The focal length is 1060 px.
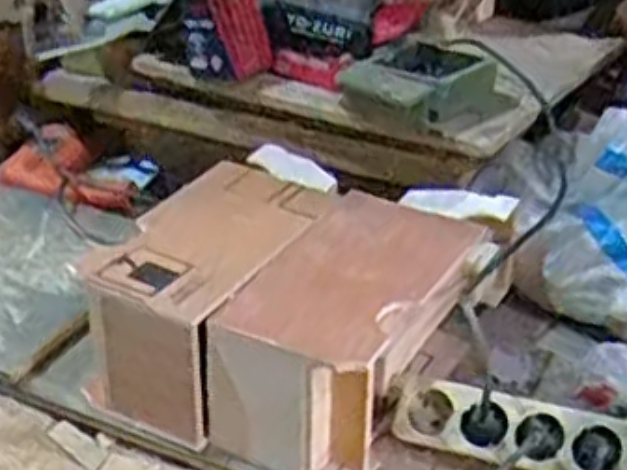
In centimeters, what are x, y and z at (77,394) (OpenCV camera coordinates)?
(-20.7, 14.0, 91.8)

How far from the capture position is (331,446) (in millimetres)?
844

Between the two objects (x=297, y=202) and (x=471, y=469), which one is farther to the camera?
(x=297, y=202)

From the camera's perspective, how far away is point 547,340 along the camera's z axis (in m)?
1.017

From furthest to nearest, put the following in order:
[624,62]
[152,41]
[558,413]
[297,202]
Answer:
[624,62], [152,41], [297,202], [558,413]

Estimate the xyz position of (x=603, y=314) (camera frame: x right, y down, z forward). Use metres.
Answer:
(0.269, 0.075, 0.999)

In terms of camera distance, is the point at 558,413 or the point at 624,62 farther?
the point at 624,62

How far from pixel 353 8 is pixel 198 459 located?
48.7 cm

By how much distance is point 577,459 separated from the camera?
833 mm

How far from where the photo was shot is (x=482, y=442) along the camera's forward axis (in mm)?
842

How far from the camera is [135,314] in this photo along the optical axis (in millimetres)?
825

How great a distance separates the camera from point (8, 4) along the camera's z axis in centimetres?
143.6

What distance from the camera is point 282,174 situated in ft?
3.486

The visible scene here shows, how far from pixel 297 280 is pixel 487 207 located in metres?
0.221

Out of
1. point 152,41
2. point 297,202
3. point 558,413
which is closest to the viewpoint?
point 558,413

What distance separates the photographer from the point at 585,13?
52.84 inches

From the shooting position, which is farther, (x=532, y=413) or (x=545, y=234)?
(x=545, y=234)

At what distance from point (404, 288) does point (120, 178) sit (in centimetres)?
50.3

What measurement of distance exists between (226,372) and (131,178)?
18.83 inches

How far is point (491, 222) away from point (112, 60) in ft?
1.640

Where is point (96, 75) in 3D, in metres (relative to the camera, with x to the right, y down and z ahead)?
(-0.255, -0.186, 1.256)

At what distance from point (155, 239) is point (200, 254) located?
0.043m

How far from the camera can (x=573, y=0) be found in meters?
1.329
